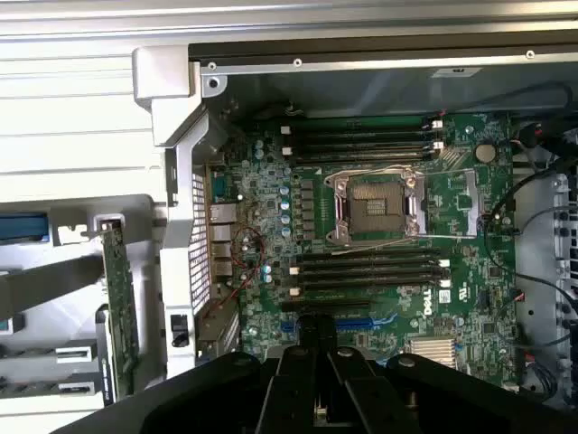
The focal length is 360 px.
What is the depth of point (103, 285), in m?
0.37
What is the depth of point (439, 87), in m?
0.27
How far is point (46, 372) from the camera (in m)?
0.37
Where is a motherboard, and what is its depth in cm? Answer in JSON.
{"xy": [349, 219], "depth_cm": 35.6}
